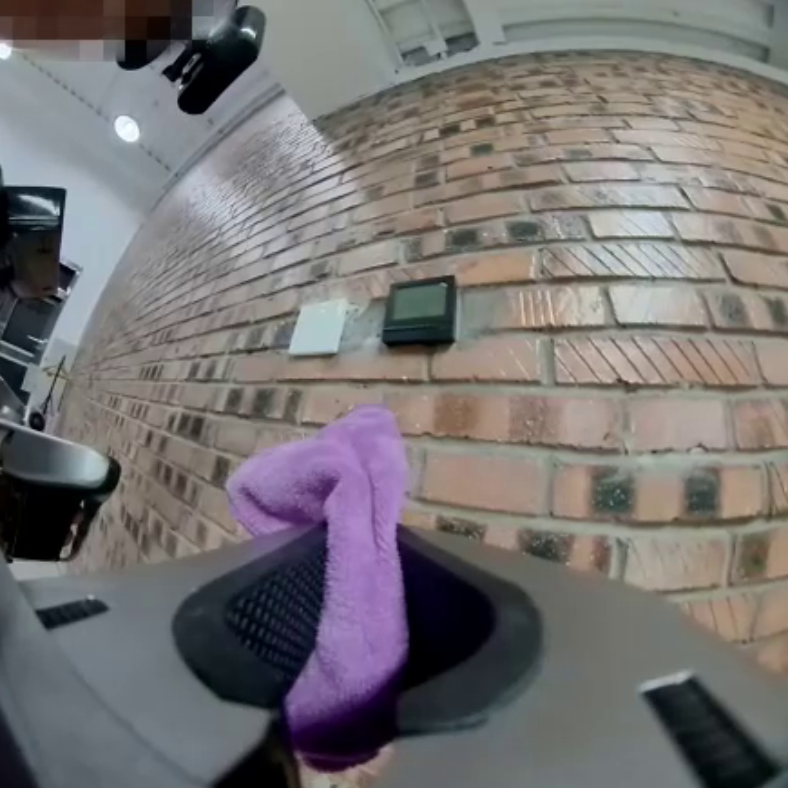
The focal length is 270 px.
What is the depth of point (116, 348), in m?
1.17
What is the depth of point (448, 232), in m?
0.35
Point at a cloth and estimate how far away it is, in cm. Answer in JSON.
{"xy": [350, 553], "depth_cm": 9.3}
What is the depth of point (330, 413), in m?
0.34
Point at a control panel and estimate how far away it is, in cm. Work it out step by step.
Location: (422, 310)
Endpoints: (384, 311), (457, 311)
Apparent size = 457 − 384 = 73 px
Real size ≈ 8.9 cm
Depth = focal length × real size ÷ apparent size = 270 × 8.9 ÷ 73 = 32.9 cm
